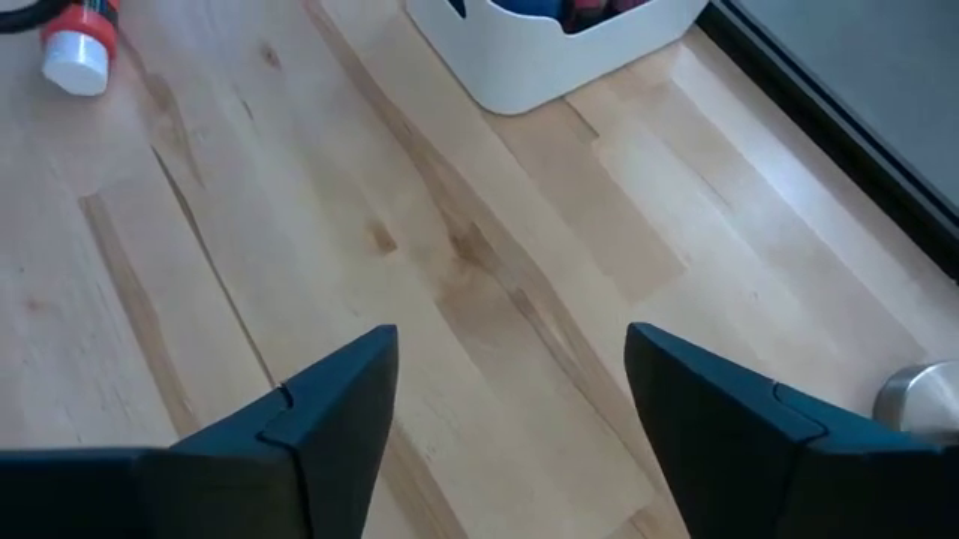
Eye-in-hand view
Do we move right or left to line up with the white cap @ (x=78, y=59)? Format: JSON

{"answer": "left"}

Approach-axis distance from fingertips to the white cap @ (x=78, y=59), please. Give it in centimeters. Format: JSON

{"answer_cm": 19.3}

